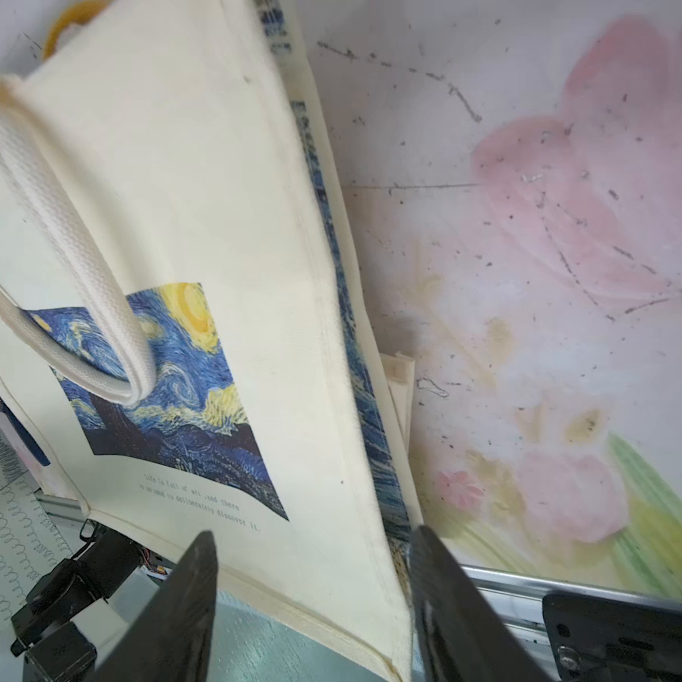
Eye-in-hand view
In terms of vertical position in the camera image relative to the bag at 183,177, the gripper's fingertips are further down.
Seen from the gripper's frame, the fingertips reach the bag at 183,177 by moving 49 mm left, 73 mm up and 91 mm forward.
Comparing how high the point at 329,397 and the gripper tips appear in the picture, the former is higher.
